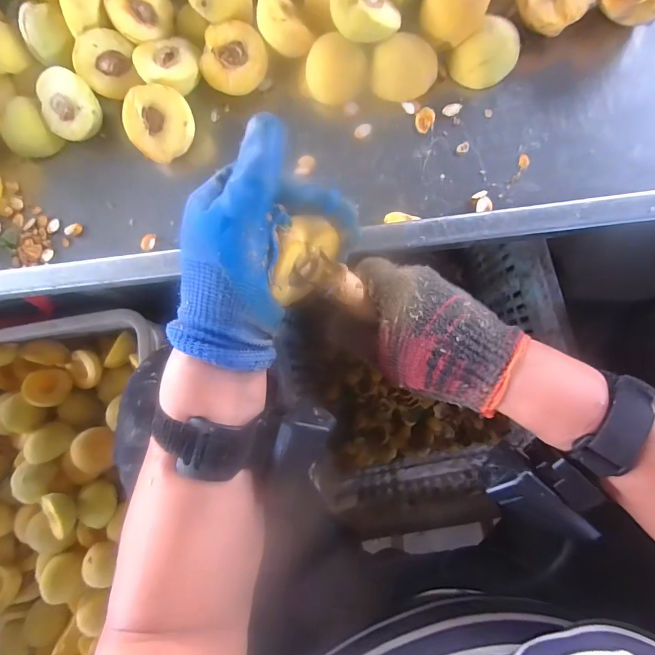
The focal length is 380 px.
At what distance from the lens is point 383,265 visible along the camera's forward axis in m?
0.253

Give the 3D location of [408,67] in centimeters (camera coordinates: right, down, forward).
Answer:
(7.1, -22.7, 33.2)

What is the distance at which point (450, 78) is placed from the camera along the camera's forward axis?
0.355 m

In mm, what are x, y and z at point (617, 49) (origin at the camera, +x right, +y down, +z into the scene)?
(264, -253, 348)

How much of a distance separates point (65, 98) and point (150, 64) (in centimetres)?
8.7

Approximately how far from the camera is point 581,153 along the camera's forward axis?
13.13 inches

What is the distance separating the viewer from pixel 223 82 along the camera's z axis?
36.1cm

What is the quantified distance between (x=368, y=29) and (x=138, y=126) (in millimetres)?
224

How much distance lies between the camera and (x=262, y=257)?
0.678ft

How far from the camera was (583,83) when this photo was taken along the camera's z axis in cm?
34.2

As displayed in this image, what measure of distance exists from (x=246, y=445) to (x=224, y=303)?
0.293 feet

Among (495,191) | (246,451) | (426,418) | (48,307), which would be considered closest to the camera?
(246,451)

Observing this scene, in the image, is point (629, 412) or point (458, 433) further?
point (458, 433)

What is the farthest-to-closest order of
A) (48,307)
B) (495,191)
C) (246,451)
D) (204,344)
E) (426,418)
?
(426,418) > (48,307) > (495,191) > (246,451) > (204,344)

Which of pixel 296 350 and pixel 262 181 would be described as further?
pixel 296 350

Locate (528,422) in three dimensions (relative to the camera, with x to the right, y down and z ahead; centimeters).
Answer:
(11.6, 5.5, 22.1)

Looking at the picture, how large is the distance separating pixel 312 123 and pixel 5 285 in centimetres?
31.5

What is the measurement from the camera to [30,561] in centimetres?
56.1

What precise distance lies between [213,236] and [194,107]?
0.254 metres

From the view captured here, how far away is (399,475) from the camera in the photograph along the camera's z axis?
23.24 inches

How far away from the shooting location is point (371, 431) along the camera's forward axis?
2.192 feet

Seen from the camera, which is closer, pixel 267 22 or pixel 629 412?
pixel 629 412

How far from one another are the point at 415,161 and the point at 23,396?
0.576m
